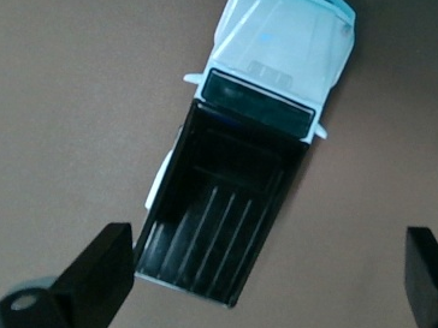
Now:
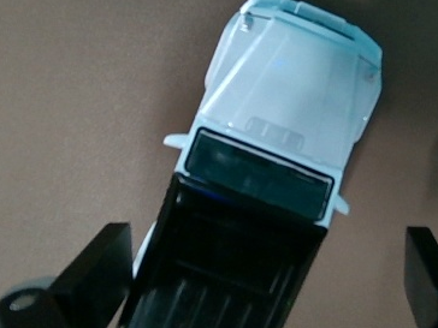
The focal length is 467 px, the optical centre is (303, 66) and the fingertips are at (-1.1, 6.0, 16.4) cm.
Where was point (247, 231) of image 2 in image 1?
[249, 144]
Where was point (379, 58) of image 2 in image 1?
[353, 18]
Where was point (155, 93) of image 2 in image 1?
[172, 47]
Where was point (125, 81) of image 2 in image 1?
[147, 37]
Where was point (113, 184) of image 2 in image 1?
[135, 123]
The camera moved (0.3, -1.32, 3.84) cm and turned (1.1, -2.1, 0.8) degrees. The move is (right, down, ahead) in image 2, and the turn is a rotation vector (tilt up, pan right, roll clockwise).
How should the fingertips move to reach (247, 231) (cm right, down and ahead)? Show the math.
Same point in image 1: (249, 144)
Lens distortion: small
Corrected for the turn = (249, 144) rotated by (-1.1, 2.1, -0.8) degrees = (267, 154)
Parallax in y = 154 - 231 = -77 px
Pixels from centre = 154 - 66 = 88 px
Depth = (focal length * move down - pixels from centre * move ahead) / parallax = (467 * (-1.32) - 88 * 3.84) / (-77) = (-616.44 - 337.92) / (-77) = -954.36 / (-77) = 12.4 cm
Right of the camera = (x - centre x) * depth / focal length = (247 - 303) * 12.4 / 467 = -1.5 cm
Down from the camera = (y - centre y) * depth / focal length = (231 - 66) * 12.4 / 467 = 4.4 cm
Offset = (right, down, depth) - fingertips = (-1.5, 4.4, 12.4) - (-1.1, 6.0, 16.4) = (-0.4, -1.6, -4.0) cm
Would the fingertips close on that exact spot? no
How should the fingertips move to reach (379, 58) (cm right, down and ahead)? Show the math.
Same point in image 1: (353, 18)
Lens distortion: small
Corrected for the turn = (353, 18) rotated by (-1.1, 2.1, -0.8) degrees = (370, 26)
Parallax in y = 26 - 58 = -32 px
Pixels from centre = 26 - 66 = -40 px
Depth = (focal length * move down - pixels from centre * move ahead) / parallax = (467 * (-1.32) - (-40) * 3.84) / (-32) = (-616.44 - (-153.6)) / (-32) = -462.84 / (-32) = 14.5 cm
Right of the camera = (x - centre x) * depth / focal length = (379 - 303) * 14.5 / 467 = 2.4 cm
Down from the camera = (y - centre y) * depth / focal length = (58 - 66) * 14.5 / 467 = -0.2 cm
Offset = (right, down, depth) - fingertips = (2.4, -0.2, 14.5) - (-1.1, 6.0, 16.4) = (3.5, -6.2, -1.9) cm
Would the fingertips close on that exact spot? no
